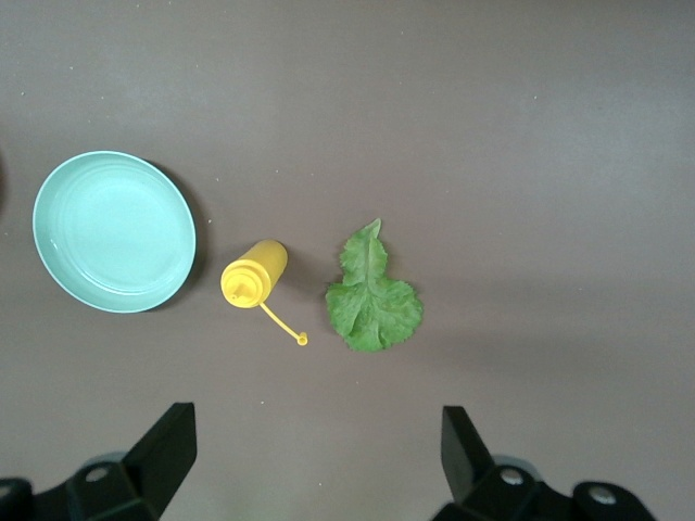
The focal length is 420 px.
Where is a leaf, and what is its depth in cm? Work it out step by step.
Pixel: (375, 309)
Edge pixels: (344, 249), (392, 345)
Span in the image = sqrt((392 - 344)**2 + (345 - 249)**2) = 107 px
Real span ~ 14.1 cm
Distance = focal length * real span / span in the image = 420 * 14.1 / 107 = 55.3 cm
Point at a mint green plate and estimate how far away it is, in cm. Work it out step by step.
Pixel: (114, 230)
Edge pixels: (34, 231), (194, 231)
Span in the image = 194 - 34 = 160 px
Real span ~ 19.8 cm
Distance = focal length * real span / span in the image = 420 * 19.8 / 160 = 52.0 cm
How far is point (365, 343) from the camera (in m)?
0.543
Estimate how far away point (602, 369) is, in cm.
55.9
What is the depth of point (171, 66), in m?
0.488
